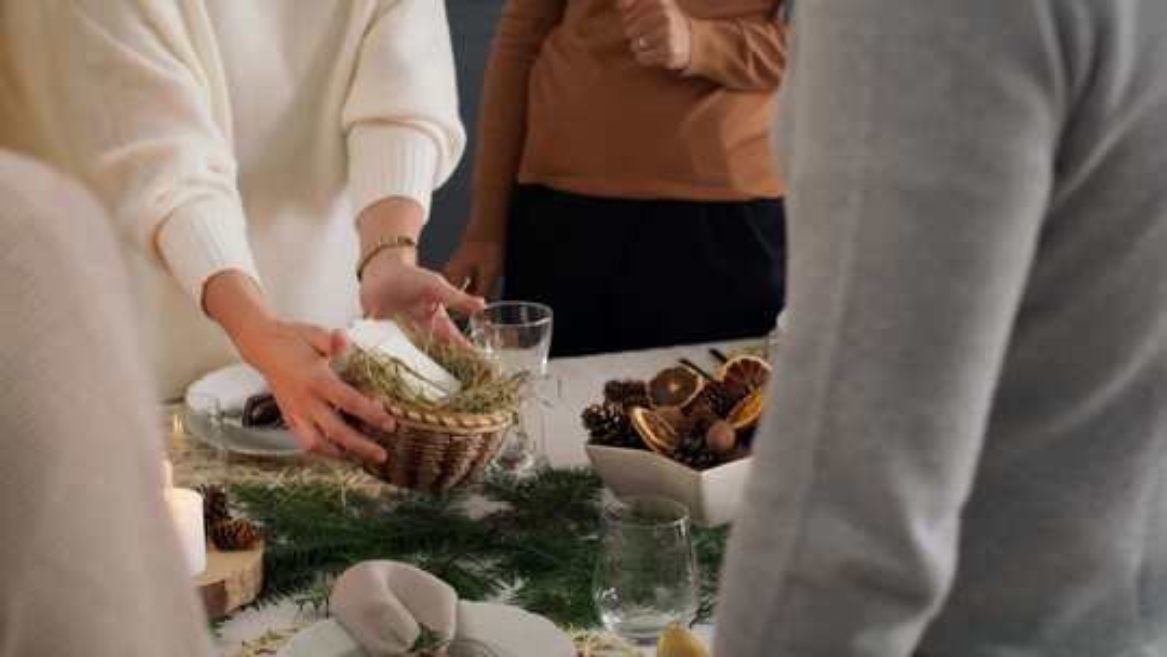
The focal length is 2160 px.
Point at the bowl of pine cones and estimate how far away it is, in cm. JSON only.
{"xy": [681, 435], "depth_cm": 244.9}
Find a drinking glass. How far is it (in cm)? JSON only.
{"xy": [515, 357], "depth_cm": 261.3}
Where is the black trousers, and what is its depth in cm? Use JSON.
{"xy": [645, 269], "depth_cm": 348.6}
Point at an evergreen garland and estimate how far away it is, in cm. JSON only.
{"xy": [457, 539], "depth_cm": 237.2}
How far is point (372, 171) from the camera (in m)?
2.90
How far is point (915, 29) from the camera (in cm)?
159.7
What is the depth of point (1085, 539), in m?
1.73
